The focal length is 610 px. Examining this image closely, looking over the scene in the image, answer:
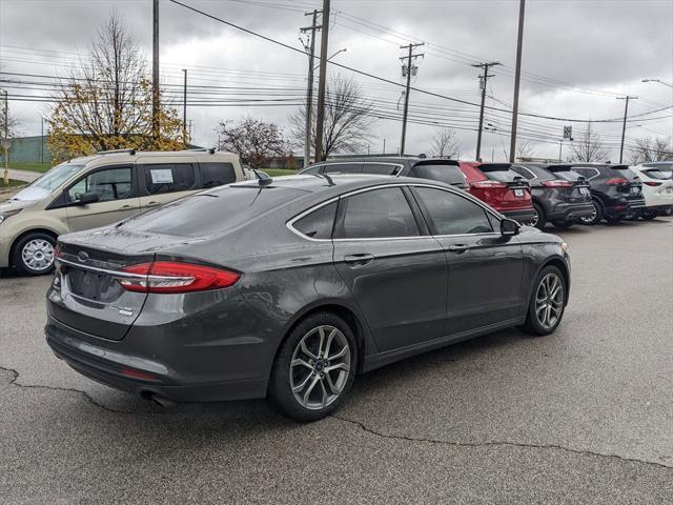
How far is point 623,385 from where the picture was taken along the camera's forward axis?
14.5ft

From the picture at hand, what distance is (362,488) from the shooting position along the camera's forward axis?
9.89 ft

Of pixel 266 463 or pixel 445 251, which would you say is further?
pixel 445 251

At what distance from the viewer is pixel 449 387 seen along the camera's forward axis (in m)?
4.39

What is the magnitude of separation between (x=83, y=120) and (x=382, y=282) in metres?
18.4

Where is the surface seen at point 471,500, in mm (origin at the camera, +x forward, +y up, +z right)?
(2910, -1173, 640)

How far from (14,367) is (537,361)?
4.16 meters

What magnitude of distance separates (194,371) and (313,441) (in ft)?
2.70

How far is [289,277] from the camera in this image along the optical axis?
358 cm

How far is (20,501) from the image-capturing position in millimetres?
2893

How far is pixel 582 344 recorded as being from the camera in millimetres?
5449

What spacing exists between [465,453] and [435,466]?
23cm

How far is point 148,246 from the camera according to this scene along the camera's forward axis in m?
3.49

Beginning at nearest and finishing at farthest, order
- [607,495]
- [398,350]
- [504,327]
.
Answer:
[607,495] < [398,350] < [504,327]

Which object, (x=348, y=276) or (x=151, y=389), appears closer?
(x=151, y=389)

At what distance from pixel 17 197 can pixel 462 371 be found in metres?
7.59

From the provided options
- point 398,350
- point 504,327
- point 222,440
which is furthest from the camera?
point 504,327

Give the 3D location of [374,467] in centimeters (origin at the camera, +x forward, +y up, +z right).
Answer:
(322, -113, 20)

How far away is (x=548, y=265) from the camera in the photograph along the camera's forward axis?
18.7 ft

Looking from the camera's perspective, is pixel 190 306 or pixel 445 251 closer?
pixel 190 306

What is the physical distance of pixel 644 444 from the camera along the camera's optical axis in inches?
137

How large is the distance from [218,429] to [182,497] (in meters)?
0.78

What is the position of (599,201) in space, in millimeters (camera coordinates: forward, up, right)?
(17125, 1422, 7344)
